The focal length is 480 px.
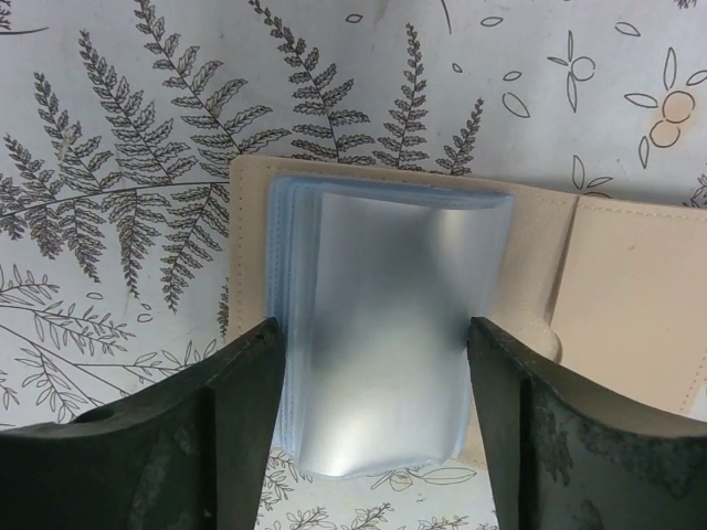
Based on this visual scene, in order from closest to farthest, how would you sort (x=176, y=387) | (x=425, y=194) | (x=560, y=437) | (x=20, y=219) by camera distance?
(x=560, y=437) < (x=176, y=387) < (x=425, y=194) < (x=20, y=219)

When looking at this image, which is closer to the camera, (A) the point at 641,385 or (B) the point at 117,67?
(B) the point at 117,67

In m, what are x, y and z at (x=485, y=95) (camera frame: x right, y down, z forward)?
(0.038, -0.048, 0.135)

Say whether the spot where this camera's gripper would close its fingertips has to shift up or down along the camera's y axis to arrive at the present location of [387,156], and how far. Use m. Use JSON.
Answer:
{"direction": "up", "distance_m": 0.052}

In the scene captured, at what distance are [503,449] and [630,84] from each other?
108 millimetres

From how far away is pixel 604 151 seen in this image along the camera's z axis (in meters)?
0.139

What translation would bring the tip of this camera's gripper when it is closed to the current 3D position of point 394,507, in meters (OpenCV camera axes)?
(0.009, 0.077, 0.040)

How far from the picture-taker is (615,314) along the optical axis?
0.490 feet

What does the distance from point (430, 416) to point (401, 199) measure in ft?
0.226

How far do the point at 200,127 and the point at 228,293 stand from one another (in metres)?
0.052

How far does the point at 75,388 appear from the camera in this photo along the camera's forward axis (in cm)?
17.1

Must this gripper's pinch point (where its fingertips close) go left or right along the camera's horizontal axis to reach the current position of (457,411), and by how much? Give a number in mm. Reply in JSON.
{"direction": "right", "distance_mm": 26}

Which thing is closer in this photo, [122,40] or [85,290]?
[122,40]

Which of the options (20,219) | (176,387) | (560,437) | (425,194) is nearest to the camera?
(560,437)

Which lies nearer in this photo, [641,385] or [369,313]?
[369,313]

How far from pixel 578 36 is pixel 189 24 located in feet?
0.348

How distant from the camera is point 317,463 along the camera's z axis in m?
0.150

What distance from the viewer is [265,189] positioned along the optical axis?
145mm

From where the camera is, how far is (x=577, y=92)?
0.133 m

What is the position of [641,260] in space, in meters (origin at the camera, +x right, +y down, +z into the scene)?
(0.090, -0.002, 0.143)

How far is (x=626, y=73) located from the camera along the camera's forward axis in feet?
0.431

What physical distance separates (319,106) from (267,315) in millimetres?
63

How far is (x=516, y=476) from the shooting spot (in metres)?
0.093

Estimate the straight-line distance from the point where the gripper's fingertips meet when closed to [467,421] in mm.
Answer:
45

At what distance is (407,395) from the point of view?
0.471 feet

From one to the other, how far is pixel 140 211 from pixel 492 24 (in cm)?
11.5

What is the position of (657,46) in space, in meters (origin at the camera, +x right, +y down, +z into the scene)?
(0.085, -0.061, 0.129)
